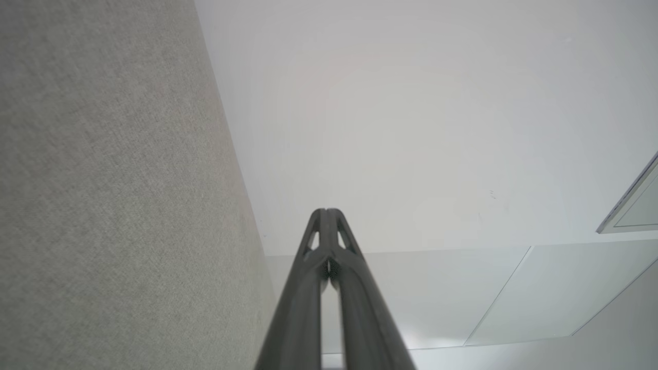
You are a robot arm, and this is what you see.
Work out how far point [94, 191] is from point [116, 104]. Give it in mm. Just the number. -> 62
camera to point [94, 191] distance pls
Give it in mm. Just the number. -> 152
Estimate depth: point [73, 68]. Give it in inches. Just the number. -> 5.5
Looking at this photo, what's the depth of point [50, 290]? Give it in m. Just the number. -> 0.126
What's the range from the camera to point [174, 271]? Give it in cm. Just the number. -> 22.7
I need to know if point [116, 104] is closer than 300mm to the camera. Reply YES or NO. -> YES
